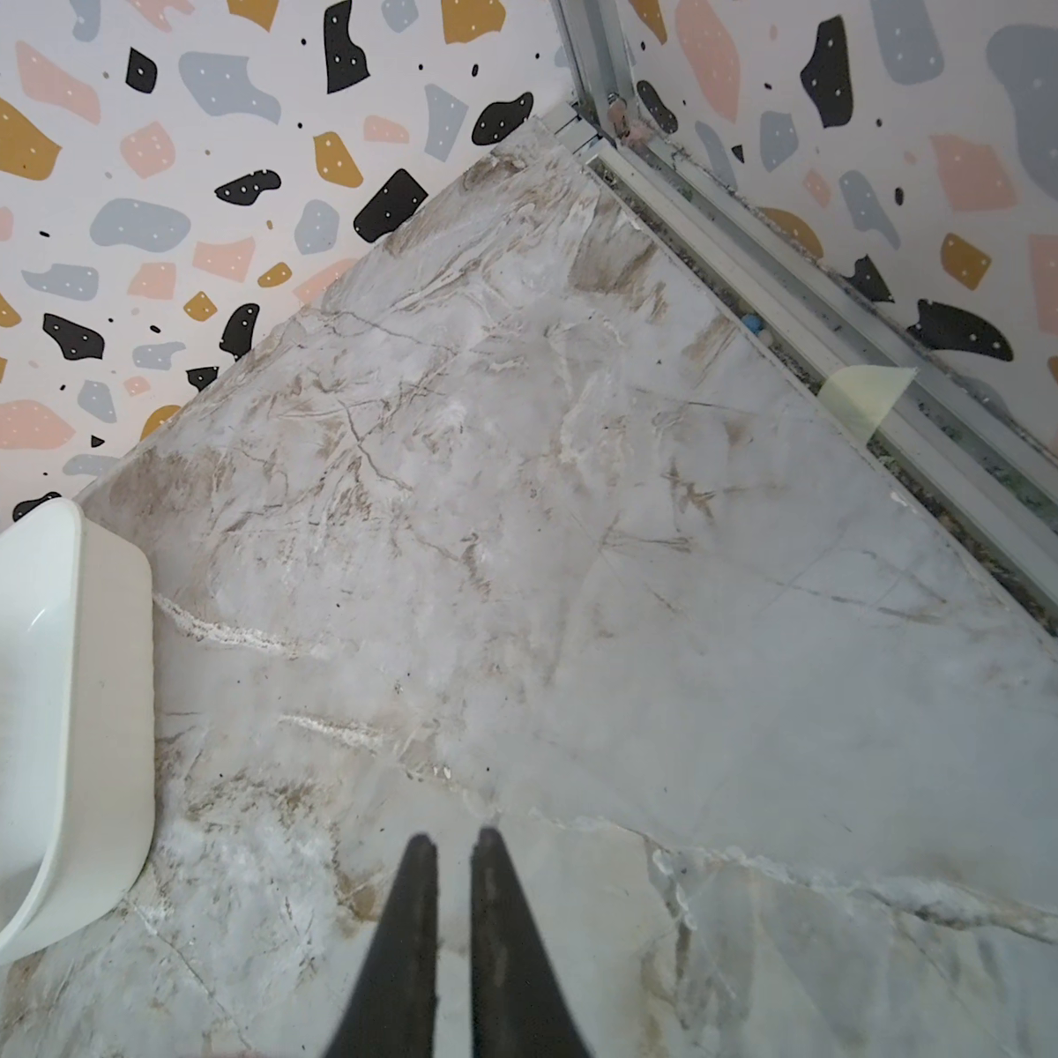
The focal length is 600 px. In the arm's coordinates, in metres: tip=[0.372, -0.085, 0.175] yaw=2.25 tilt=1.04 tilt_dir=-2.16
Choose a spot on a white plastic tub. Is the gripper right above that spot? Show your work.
White plastic tub: pixel (12, 831)
Where the gripper would land: (647, 865)
Gap right in the picture ≈ -0.393 m
Gap up in the picture ≈ 0.022 m
Picture right, in the arm's axes = (cos(yaw), sin(yaw)) = (cos(2.25), sin(2.25)) = (-0.628, 0.778)
Picture up, in the arm's axes = (-sin(yaw), cos(yaw)) = (-0.778, -0.628)
Move = gap right × picture right + gap up × picture up = -0.393 × (-0.628, 0.778) + 0.022 × (-0.778, -0.628) = (0.230, -0.320) m
Target = tip + move = (0.372, -0.085) + (0.230, -0.320) = (0.602, -0.405) m
Length of the move = √(0.230² + (-0.320)²) = 0.394 m
Lined up (within 0.02 m)? 0.394 ≥ 0.02, so no
